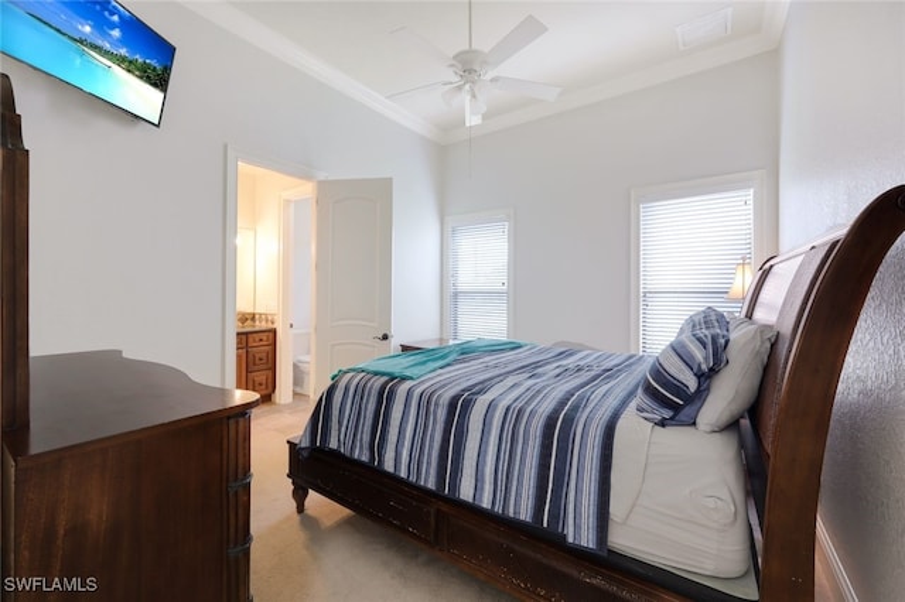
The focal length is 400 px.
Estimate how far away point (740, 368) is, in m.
1.29
